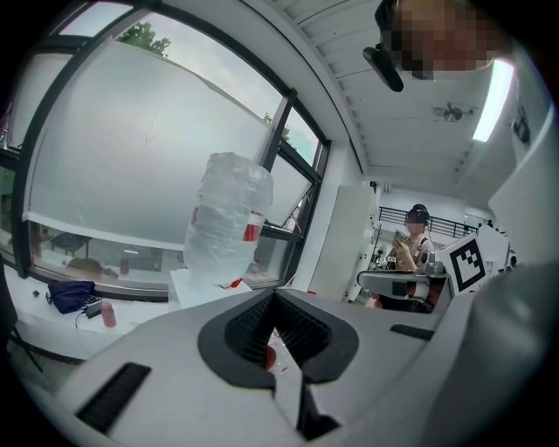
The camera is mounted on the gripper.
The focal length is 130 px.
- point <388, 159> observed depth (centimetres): 194
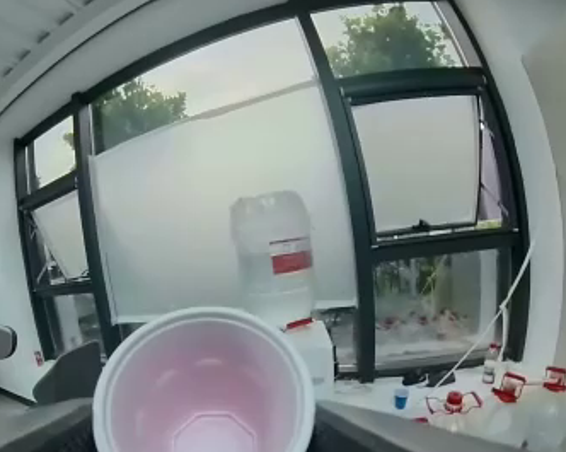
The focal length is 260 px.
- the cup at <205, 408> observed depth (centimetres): 8
